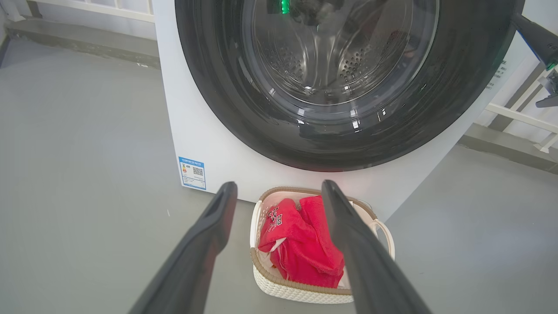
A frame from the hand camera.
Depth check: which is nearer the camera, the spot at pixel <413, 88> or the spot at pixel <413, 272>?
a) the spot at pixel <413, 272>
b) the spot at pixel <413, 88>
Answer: b
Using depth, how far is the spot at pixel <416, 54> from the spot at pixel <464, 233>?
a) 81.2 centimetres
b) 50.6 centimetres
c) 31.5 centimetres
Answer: a
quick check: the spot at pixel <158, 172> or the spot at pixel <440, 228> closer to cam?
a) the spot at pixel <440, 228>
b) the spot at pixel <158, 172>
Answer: b
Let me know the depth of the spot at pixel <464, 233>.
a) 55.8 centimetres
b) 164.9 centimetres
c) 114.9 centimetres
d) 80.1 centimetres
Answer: d
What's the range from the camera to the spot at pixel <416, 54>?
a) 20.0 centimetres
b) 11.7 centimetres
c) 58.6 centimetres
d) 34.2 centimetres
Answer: d
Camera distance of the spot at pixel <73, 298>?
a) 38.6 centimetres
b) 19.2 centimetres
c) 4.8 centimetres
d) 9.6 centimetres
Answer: a
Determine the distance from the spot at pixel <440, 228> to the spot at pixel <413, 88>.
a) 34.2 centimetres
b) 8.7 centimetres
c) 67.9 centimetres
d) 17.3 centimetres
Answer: c
